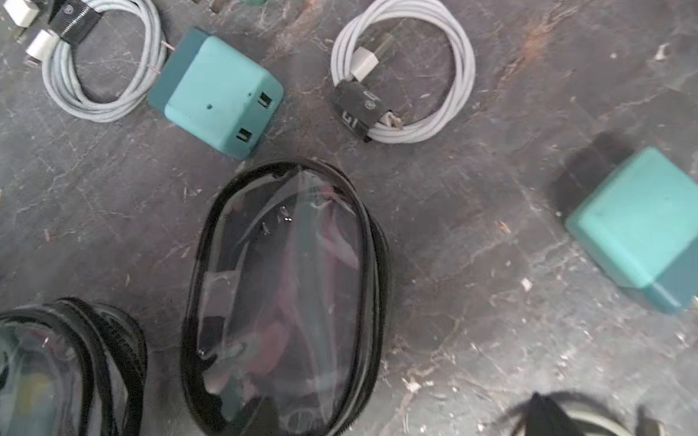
[request] Please tell me the depth of the spot at pixel <95, 300> as seen from the camera. Answer in centimeters. Digits only.
[reply] 22.0
[request] If I'm looking through this camera, how far away is the spot at pixel <28, 267> in centimeters? Digits only.
[reply] 23.2
[request] What depth would a depth sensor at the camera report for the spot at pixel <507, 267> in centimeters? Digits only.
[reply] 16.9
[request] How far does the camera sit from the spot at pixel <687, 428> in centimeters? Digits only.
[reply] 14.6
[request] What distance separates the spot at pixel <453, 161> from the camera in centimeters? Digits only.
[reply] 17.9
[request] Is the spot at pixel <431, 353> less than 10 centimetres out from the lens? (Y/N)
[reply] N
[request] How far away does the spot at pixel <323, 66> sit from the point where this was shot in centimeters? Digits only.
[reply] 19.9
[request] Find the real distance, not the image one, between the spot at pixel <453, 161> and the spot at pixel <431, 353>. Answer in centimeters. Digits only.
[reply] 8.2
